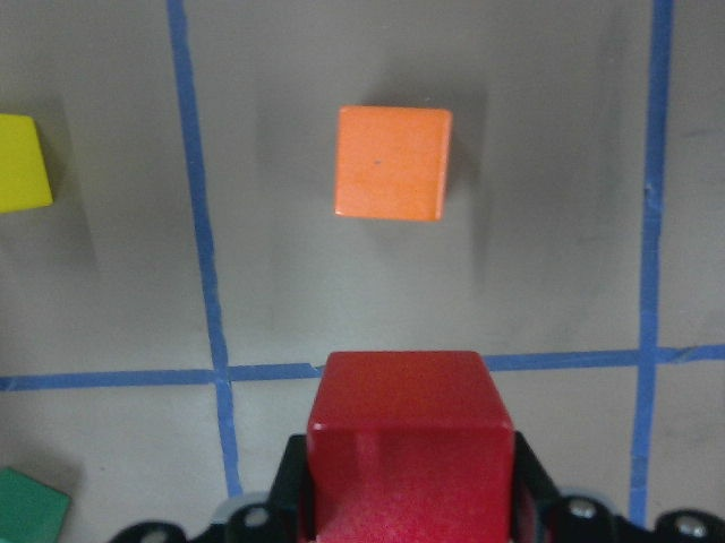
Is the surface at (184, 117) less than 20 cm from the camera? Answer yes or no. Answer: no
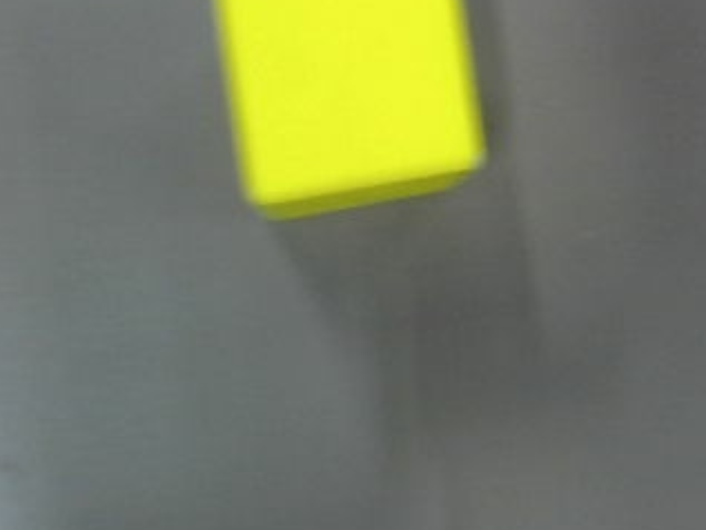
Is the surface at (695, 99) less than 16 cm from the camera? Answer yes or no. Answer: no
